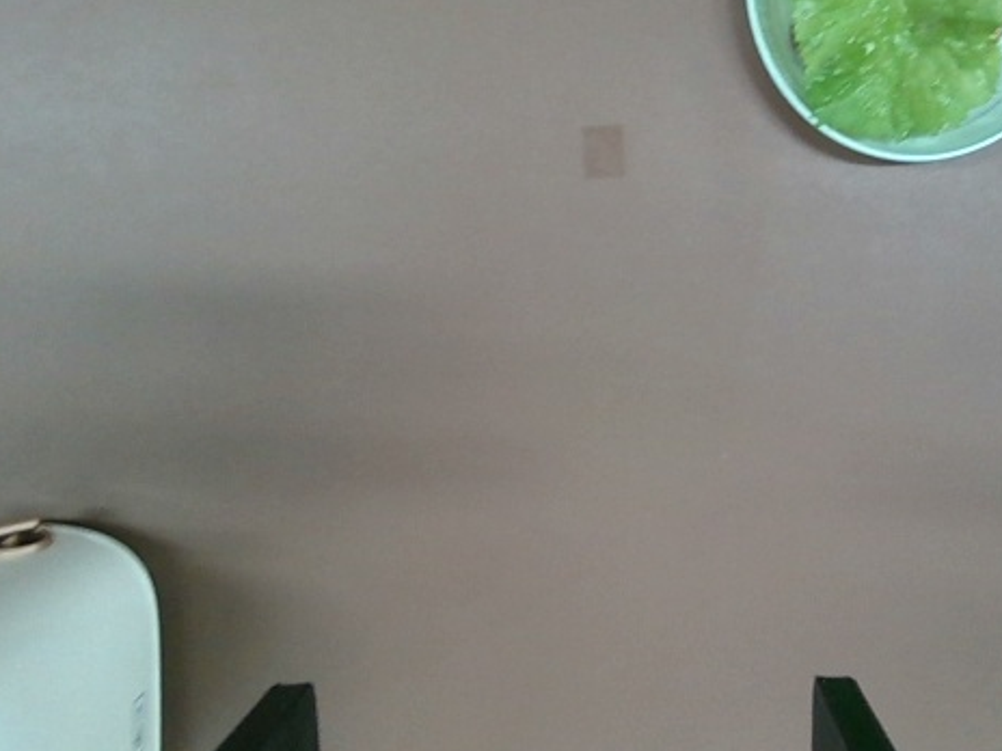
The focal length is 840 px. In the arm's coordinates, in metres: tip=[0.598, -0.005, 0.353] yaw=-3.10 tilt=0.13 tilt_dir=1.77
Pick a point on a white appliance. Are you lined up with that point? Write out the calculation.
White appliance: at (42, 618)
Where the gripper would land: (592, 354)
Offset right in the picture ≈ -0.295 m
Offset up in the picture ≈ -0.118 m
Picture right, in the arm's axes = (cos(yaw), sin(yaw)) = (cos(-3.10), sin(-3.10)) = (-0.999, -0.042)
Picture up, in the arm's axes = (-sin(yaw), cos(yaw)) = (0.042, -0.999)
Move = offset right · picture right + offset up · picture up = -0.295 · (-0.999, -0.042) + (-0.118) · (0.042, -0.999) = (0.290, 0.130) m
Target = tip + move = (0.598, -0.005) + (0.290, 0.130) = (0.888, 0.125) m
Length of the move = √(0.290² + 0.130²) = 0.318 m
Lined up (within 0.02 m)? 0.318 ≥ 0.02, so no
